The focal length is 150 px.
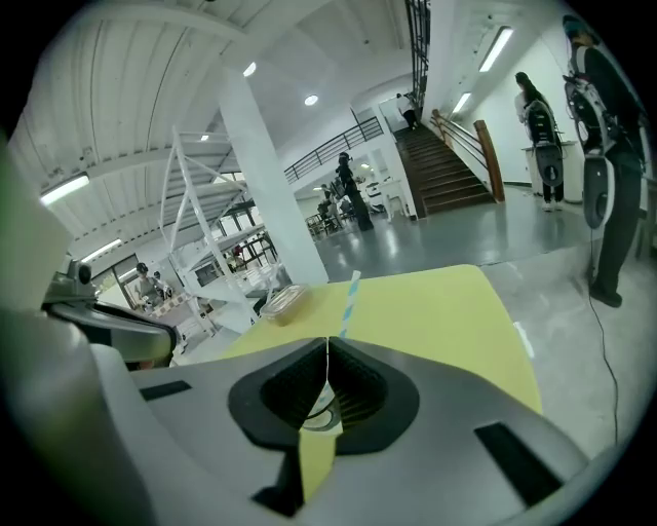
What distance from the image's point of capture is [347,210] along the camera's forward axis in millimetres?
5876

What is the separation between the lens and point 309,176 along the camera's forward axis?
263.11 inches

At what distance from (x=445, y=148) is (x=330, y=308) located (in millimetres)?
4673

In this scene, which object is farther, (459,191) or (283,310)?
(459,191)

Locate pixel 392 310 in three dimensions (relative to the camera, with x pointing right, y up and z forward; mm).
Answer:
(139, -107, 308)

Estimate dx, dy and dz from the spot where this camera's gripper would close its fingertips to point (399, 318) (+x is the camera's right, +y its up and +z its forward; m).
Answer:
(0.150, -0.062, 0.173)

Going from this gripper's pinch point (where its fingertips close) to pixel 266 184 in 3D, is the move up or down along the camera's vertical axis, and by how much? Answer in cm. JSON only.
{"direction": "up", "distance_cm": 64.0}

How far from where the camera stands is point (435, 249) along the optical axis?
132.9 cm

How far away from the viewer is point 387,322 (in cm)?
28.7

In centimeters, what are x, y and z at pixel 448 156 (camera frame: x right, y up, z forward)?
(269.1, 231.8, 255.2)

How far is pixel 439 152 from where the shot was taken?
2760mm

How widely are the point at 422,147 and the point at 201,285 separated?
7.806 meters

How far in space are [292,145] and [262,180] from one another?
7.405m

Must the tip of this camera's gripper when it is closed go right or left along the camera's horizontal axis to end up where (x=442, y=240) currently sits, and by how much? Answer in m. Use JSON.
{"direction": "right", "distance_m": 1.216}

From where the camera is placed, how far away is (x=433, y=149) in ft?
9.589

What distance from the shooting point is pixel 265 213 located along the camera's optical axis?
45.64 inches

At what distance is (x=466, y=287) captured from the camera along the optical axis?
26.0 cm

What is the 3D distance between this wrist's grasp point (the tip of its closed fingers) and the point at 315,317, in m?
0.307

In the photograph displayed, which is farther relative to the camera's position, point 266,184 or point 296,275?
point 296,275

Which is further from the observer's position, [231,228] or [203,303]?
[231,228]

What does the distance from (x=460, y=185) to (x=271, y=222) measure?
3166 millimetres

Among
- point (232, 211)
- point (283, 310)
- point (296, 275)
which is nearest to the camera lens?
point (283, 310)

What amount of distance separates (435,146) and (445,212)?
240.7cm

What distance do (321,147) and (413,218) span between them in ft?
19.186

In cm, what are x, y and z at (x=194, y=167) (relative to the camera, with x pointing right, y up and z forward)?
(-131.6, 92.0, 112.1)

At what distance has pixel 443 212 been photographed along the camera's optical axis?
2.150m

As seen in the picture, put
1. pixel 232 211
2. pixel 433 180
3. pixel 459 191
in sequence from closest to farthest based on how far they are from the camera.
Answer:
1. pixel 459 191
2. pixel 433 180
3. pixel 232 211
